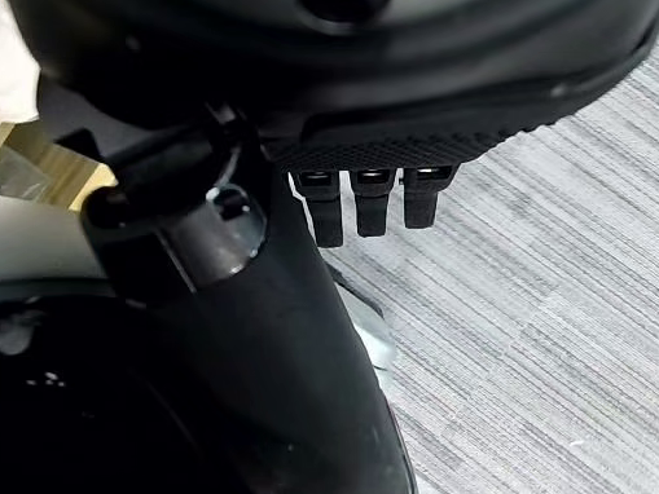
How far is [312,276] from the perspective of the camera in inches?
2.69

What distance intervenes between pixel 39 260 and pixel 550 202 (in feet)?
2.22

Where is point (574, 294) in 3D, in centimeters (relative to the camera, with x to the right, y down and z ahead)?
(37.7, 7.3, 59.7)

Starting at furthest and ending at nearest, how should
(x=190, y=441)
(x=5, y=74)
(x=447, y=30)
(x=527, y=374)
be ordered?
(x=527, y=374)
(x=5, y=74)
(x=190, y=441)
(x=447, y=30)

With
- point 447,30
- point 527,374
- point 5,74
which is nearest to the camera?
point 447,30

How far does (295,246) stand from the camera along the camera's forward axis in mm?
66

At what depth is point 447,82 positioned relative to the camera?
0.169 feet

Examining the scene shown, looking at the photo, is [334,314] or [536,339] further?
[536,339]

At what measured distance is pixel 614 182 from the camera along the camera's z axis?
604 mm

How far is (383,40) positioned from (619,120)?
734 mm

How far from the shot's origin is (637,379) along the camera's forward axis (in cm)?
57.6

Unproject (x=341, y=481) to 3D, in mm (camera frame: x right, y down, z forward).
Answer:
(2, 49, 79)

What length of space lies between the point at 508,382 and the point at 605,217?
0.29 m

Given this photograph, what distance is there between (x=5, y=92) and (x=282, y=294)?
1.377 ft

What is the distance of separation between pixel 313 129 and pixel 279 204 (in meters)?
0.01

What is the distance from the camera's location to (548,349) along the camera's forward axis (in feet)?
1.95

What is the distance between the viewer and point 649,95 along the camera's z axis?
0.61 metres

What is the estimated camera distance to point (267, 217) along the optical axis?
0.06 meters

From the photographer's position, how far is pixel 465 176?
62.9 cm

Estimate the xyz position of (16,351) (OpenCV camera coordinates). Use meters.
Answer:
(-0.048, 0.016, 0.060)

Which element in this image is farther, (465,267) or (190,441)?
(465,267)

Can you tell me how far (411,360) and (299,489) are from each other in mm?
565

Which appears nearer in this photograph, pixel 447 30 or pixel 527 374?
pixel 447 30
